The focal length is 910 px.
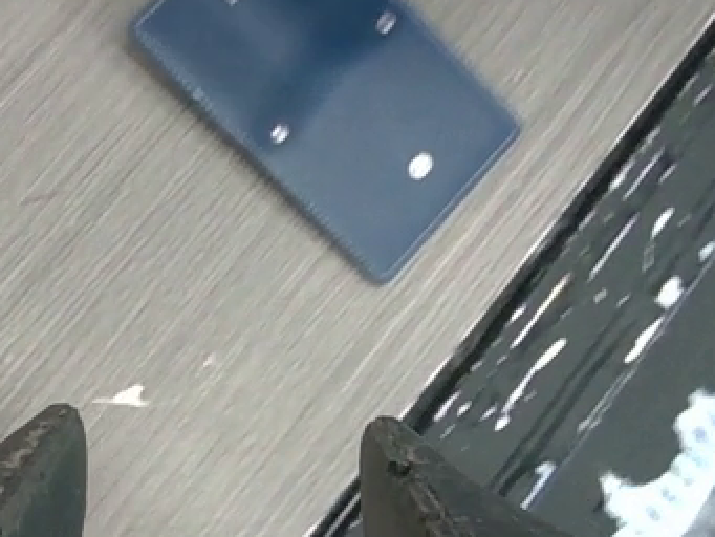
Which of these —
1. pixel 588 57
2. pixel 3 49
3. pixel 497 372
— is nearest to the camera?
pixel 3 49

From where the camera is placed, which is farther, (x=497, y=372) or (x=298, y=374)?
(x=497, y=372)

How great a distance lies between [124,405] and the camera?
37.6 centimetres

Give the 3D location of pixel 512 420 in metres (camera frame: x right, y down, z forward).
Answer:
(0.069, 0.070, 0.424)

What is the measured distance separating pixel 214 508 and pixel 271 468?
0.098ft

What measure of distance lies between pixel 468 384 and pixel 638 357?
0.280ft

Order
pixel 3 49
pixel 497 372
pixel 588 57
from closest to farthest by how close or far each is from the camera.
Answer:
pixel 3 49
pixel 497 372
pixel 588 57

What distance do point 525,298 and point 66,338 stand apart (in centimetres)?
21.1

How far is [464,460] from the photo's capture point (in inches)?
16.35

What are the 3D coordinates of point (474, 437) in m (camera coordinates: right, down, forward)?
(0.052, 0.077, 0.418)

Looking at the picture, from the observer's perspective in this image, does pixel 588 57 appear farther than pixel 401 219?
Yes

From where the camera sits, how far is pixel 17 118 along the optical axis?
38.0 centimetres

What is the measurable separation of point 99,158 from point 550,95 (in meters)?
0.21

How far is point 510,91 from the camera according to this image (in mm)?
447

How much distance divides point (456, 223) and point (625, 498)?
5.86 inches

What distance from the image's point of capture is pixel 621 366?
442 mm

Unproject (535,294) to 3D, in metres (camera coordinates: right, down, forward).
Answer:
(0.081, 0.013, 0.436)

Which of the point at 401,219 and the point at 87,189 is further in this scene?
the point at 401,219

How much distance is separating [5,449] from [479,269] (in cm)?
32.9

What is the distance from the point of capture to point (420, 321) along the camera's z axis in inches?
16.49

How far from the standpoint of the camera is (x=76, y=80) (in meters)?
0.39

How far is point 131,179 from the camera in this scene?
15.35 inches

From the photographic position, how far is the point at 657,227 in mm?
458
